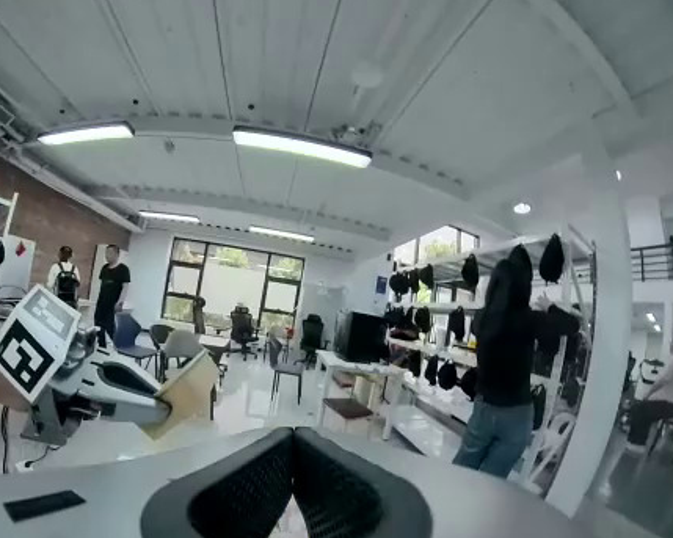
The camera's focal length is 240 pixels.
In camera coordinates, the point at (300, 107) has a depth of one hundred seventy-three centimetres.
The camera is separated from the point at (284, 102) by one hundred sixty-eight centimetres.
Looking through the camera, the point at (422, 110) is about one hundred sixty-one centimetres away.
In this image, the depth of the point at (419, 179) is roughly two hundred twenty-nine centimetres.
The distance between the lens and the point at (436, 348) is one hundred eighty-four centimetres.
